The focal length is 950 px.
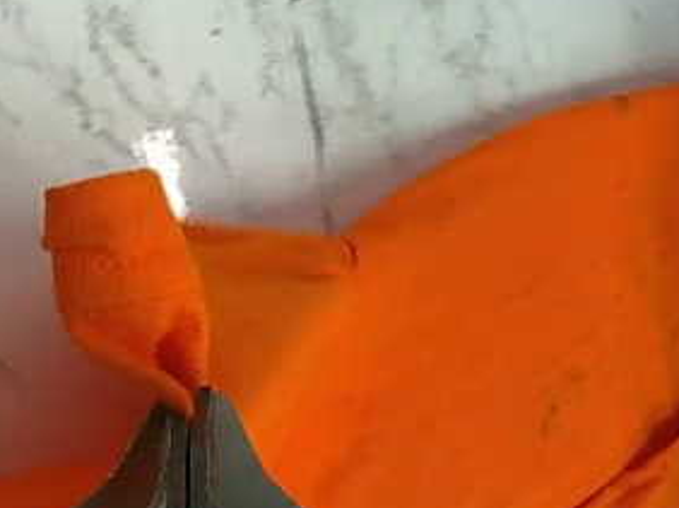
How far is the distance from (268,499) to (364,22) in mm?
272

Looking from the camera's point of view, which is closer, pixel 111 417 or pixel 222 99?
pixel 111 417

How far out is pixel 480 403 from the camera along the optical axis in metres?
0.406

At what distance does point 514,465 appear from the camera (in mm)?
428

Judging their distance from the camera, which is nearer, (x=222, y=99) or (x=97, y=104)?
(x=97, y=104)

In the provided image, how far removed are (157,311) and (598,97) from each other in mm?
364

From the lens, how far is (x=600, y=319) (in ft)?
1.534

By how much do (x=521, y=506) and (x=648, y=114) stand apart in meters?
0.191

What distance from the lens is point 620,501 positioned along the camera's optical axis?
49.3cm

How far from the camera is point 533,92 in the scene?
16.75 inches

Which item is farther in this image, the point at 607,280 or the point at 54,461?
the point at 607,280

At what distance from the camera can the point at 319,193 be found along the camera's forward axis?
33.8 cm

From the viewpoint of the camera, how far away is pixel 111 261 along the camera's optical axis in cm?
13.9

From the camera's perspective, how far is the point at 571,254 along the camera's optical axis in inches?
17.46

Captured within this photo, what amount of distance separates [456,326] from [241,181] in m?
0.122

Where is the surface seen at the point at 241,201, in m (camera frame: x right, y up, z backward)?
(-0.033, 0.017, -0.312)

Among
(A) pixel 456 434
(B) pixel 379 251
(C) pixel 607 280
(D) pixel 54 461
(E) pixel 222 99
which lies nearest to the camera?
(D) pixel 54 461

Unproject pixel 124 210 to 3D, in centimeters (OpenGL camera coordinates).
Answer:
(-3.3, 0.7, -14.1)

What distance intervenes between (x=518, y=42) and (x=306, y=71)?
0.124m

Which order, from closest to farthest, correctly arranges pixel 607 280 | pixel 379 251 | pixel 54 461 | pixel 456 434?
pixel 54 461 < pixel 379 251 < pixel 456 434 < pixel 607 280

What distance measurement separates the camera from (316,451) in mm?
337

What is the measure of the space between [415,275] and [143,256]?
23.4cm

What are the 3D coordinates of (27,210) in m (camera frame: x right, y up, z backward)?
(-0.087, 0.012, -0.256)
